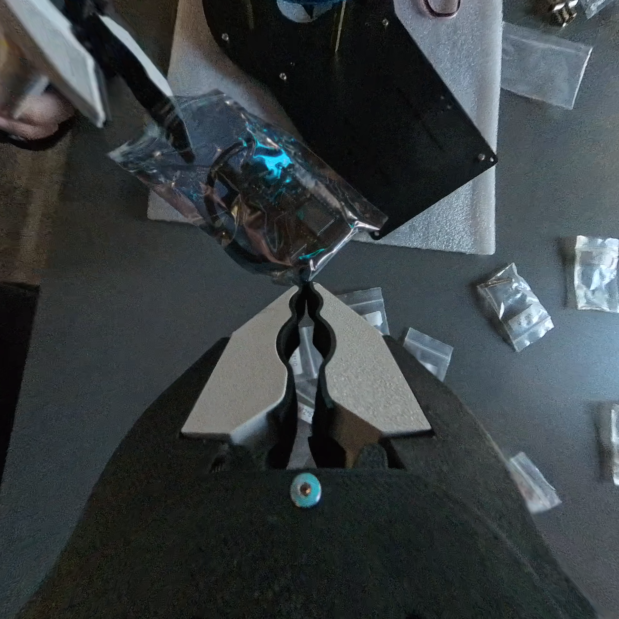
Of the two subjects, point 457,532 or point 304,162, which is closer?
point 457,532

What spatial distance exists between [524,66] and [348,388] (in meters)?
0.34

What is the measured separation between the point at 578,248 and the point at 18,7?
37.0 cm

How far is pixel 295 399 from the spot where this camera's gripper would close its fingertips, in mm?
90

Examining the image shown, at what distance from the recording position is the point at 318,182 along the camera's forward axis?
5.86 inches

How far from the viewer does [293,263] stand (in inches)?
5.65

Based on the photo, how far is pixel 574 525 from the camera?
0.20 metres

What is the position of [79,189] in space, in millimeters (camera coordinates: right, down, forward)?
(-179, -93, 202)

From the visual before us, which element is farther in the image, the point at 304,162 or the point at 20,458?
the point at 20,458

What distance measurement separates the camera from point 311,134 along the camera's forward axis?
0.682ft

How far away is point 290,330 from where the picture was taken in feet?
0.34

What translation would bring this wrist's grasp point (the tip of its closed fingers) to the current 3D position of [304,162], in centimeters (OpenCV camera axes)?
(-0.2, -7.3, -0.2)

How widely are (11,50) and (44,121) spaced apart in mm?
82

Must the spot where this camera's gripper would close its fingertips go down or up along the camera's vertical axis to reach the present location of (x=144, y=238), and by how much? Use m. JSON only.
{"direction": "up", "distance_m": 0.042}

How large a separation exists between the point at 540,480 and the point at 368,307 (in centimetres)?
17.8

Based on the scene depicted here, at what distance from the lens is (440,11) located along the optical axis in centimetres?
23.1

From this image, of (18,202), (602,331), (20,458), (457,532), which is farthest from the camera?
(18,202)

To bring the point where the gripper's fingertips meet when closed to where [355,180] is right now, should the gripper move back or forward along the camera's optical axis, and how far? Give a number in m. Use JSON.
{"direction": "forward", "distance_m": 0.054}

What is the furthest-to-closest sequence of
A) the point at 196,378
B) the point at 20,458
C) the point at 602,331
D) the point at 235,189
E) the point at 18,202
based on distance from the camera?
1. the point at 18,202
2. the point at 602,331
3. the point at 20,458
4. the point at 235,189
5. the point at 196,378

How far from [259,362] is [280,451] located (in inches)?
5.54

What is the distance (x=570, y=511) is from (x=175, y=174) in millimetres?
369

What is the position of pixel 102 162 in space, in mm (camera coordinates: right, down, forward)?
(-164, -116, 205)

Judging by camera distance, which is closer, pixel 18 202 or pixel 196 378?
pixel 196 378

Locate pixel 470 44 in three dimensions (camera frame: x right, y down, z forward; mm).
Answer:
(142, -234, 228)

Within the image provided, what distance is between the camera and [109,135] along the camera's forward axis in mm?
207

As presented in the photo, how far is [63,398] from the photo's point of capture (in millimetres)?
189

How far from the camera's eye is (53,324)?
0.632ft
